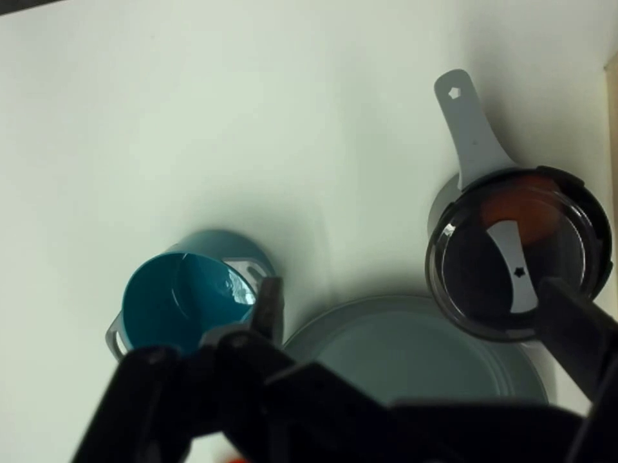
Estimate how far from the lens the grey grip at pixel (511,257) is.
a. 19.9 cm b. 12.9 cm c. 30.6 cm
c

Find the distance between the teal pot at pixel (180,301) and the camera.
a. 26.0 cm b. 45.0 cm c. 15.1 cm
b

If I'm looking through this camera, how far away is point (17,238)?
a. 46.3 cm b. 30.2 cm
a

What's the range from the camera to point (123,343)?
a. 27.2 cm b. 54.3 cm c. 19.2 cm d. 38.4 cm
d

